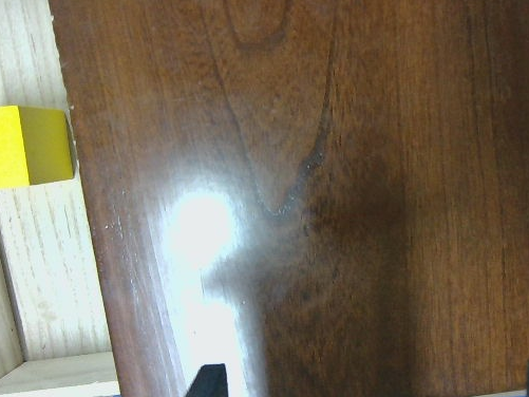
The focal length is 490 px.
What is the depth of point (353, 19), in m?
0.253
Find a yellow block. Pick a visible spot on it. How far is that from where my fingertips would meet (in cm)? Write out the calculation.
Where the fingertips would meet: pixel (373, 371), depth ≈ 16.0 cm
Yellow block: pixel (31, 135), depth ≈ 30.4 cm
Forward = object depth − fingertip depth = 30.4 − 16.0 = 14.4 cm
Right of the fingertips ≈ -20.2 cm
Down from the fingertips ≈ -9.5 cm
Total distance = √(forward² + right² + down²) = √(14.4² + (-20.2)² + (-9.5)²) = 26.6 cm
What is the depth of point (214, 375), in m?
0.136
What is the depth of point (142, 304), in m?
0.269
